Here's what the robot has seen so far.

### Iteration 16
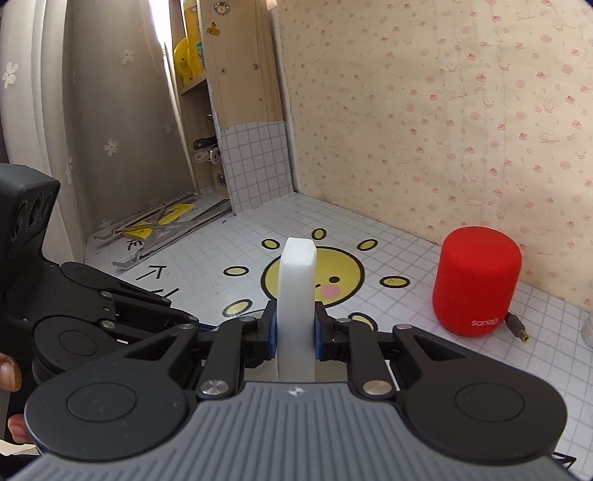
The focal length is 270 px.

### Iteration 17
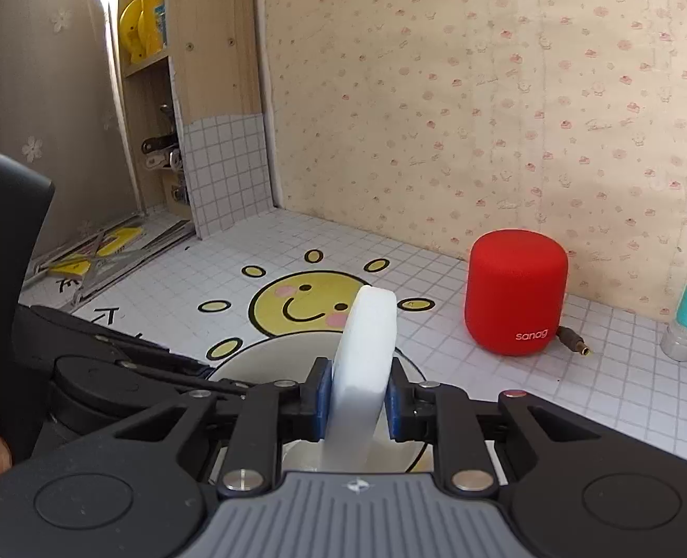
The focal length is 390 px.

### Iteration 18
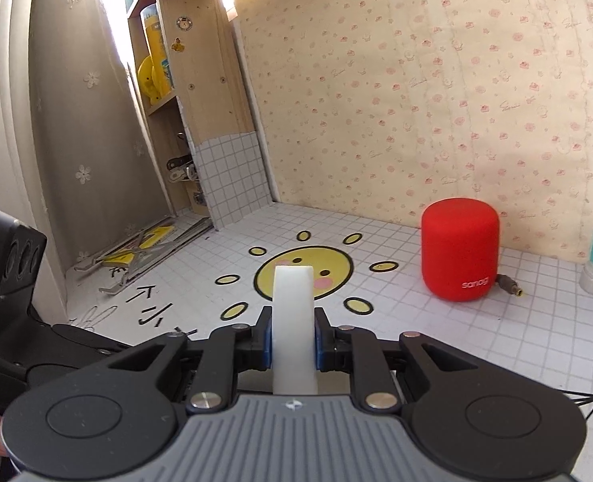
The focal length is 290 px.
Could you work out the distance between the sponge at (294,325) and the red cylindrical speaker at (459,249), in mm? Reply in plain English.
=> About 184 millimeters.
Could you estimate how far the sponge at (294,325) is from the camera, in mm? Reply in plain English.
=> Its depth is about 108 millimeters.
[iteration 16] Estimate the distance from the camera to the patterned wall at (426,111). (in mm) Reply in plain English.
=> Somewhere near 272 millimeters.
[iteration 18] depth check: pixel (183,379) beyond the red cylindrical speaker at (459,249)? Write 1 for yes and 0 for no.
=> 0
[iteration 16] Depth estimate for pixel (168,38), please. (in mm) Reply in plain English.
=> Depth: 458 millimeters.
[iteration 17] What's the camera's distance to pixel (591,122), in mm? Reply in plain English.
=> Maybe 263 millimeters.
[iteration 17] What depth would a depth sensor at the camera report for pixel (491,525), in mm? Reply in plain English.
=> It's 45 millimeters away.
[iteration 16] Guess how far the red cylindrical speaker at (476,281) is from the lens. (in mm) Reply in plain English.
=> Approximately 179 millimeters.
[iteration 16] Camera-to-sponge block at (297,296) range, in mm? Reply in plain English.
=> I'd estimate 109 millimeters.
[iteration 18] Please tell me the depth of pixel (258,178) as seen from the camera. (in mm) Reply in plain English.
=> Pixel (258,178) sits about 578 millimeters away.
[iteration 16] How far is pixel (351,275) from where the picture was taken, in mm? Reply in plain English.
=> Depth: 315 millimeters.
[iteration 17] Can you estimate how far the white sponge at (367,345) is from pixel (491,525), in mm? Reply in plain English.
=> Best guess: 69 millimeters.
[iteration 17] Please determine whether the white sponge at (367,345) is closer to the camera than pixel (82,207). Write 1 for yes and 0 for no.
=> 1
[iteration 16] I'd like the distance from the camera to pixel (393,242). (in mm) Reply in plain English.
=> It's 363 millimeters away.
